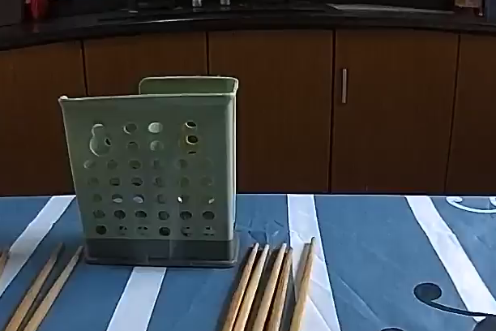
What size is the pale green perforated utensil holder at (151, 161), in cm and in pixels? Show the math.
Actual size: about 15.5 cm
Edges: (149, 78), (149, 264)
Size in the image = 264 - 78 = 186 px
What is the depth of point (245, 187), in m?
1.609
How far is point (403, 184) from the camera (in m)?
1.637
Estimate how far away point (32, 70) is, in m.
1.381
